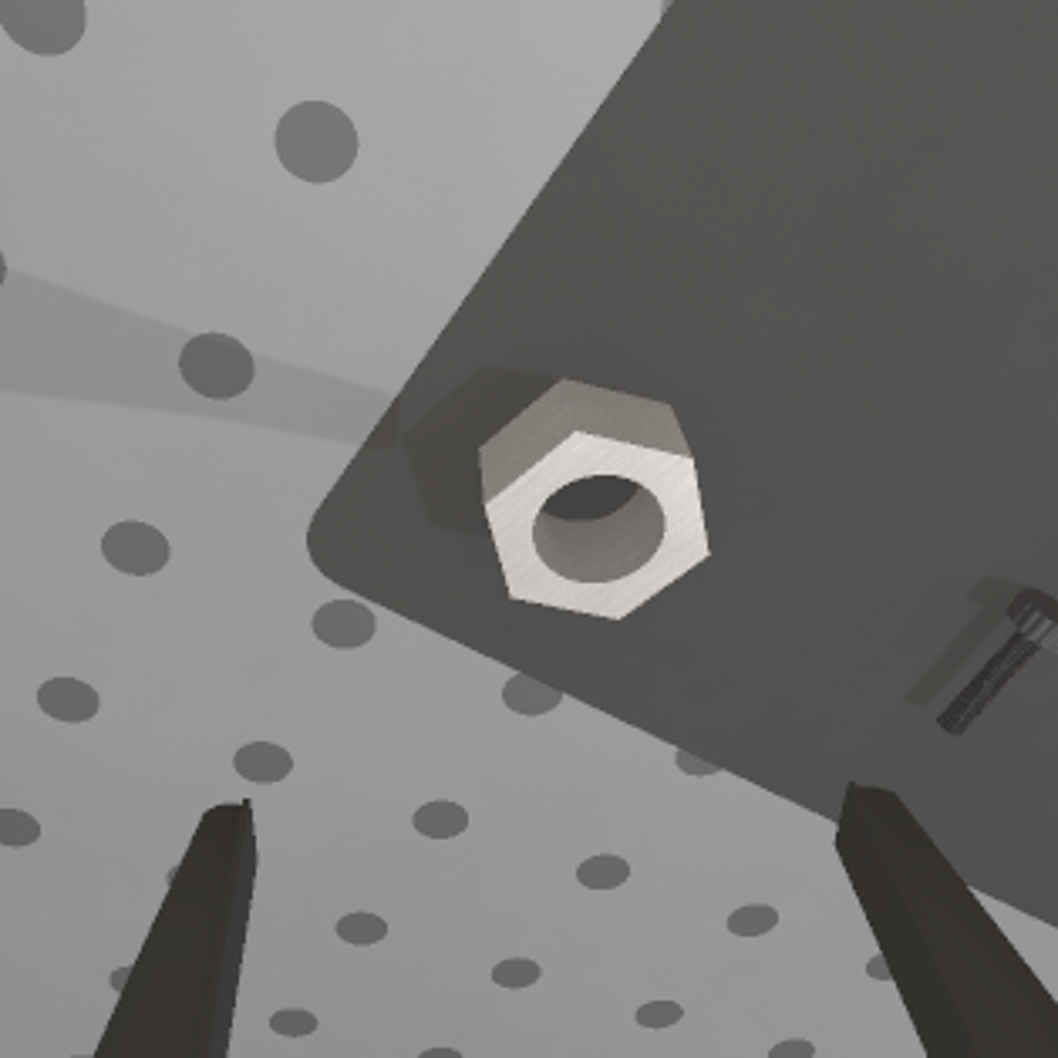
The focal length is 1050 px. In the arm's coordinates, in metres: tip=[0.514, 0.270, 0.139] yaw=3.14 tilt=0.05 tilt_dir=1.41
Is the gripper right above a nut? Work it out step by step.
Nut: at (614, 540)
Spot straight below the gripper: (512, 531)
Offset right in the picture ≈ 0.022 m
Offset up in the picture ≈ -0.011 m
Picture right, in the arm's axes = (cos(yaw), sin(yaw)) = (cos(3.14), sin(3.14)) = (-1.000, 0.002)
Picture up, in the arm's axes = (-sin(yaw), cos(yaw)) = (-0.002, -1.000)
Move = offset right × picture right + offset up × picture up = 0.022 × (-1.000, 0.002) + (-0.011) × (-0.002, -1.000) = (-0.022, 0.011) m
Goal = tip + move = (0.514, 0.270) + (-0.022, 0.011) = (0.492, 0.281) m
Length of the move = √((-0.022)² + 0.011²) = 0.025 m
Lined up (within 0.02 m)? 0.025 ≥ 0.02, so no
